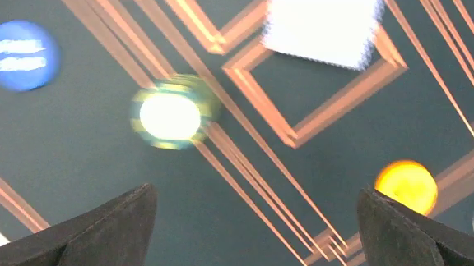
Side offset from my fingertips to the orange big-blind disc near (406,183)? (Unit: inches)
Right by 4.8in
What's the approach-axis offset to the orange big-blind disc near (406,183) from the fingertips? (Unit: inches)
3.4in
